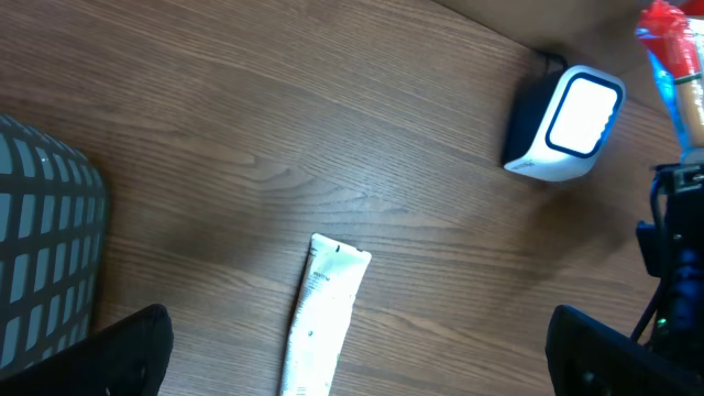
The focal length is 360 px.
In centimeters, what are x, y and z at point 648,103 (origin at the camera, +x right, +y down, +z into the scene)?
(42.3, -13.8, 50.9)

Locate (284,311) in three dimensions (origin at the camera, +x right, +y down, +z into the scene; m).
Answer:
(-0.078, 0.124, 0.395)

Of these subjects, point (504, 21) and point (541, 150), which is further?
point (504, 21)

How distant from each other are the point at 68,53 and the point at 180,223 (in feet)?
0.649

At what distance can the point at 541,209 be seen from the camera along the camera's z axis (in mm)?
471

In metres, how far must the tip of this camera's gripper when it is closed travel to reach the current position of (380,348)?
0.356

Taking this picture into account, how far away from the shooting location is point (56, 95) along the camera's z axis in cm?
34.5

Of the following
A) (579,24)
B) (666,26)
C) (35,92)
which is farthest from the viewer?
(579,24)

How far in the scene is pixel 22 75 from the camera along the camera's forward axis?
33.8 centimetres

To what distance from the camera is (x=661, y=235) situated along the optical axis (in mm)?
315

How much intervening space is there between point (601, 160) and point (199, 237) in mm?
529

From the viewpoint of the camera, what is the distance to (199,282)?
0.375 m

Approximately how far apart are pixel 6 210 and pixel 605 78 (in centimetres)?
51.5

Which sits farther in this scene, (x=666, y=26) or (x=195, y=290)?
(x=195, y=290)

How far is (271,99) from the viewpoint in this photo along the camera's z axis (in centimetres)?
39.1

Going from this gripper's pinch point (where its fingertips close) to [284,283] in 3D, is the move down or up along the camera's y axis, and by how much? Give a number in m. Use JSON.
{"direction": "down", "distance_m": 0.059}

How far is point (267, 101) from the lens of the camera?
0.390 m

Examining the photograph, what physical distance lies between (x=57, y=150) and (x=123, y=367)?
10.43 inches

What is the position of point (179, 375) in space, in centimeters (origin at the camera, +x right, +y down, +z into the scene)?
(-18.3, 18.5, 37.1)

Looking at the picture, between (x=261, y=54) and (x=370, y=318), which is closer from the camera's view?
(x=261, y=54)

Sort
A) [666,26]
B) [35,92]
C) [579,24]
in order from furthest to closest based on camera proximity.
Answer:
[579,24]
[35,92]
[666,26]

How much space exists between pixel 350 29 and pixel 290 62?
0.081 metres

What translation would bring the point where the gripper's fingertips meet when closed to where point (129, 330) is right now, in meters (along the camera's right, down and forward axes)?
(-0.049, -0.005, -0.017)

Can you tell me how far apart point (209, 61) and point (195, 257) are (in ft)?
0.684

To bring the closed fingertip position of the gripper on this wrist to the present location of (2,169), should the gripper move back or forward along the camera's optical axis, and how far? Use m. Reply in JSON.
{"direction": "forward", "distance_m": 0.093}

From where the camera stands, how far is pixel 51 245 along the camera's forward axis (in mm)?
244

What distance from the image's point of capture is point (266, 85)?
39.0 centimetres
